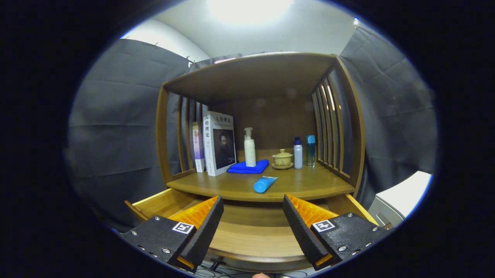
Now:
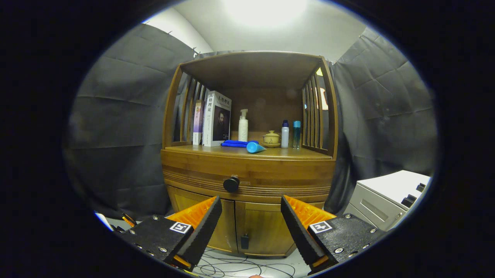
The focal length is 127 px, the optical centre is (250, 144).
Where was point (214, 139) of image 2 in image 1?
[218, 167]
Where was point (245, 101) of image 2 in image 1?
[250, 114]
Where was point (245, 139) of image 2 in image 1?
[253, 163]
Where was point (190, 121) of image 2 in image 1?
[190, 147]
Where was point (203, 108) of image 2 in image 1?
[201, 132]
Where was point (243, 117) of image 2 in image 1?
[248, 137]
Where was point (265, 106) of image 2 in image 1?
[272, 118]
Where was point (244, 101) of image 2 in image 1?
[248, 115]
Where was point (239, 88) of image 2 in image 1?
[240, 100]
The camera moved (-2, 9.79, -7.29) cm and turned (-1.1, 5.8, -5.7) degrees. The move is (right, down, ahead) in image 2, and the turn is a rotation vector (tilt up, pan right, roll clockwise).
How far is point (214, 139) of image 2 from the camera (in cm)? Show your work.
In image 1: (218, 167)
Lens distortion: too large to triangulate
Estimated depth ~ 51.6 cm
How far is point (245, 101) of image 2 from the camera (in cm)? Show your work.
In image 1: (250, 114)
Lens distortion: too large to triangulate
Estimated depth ~ 68.3 cm
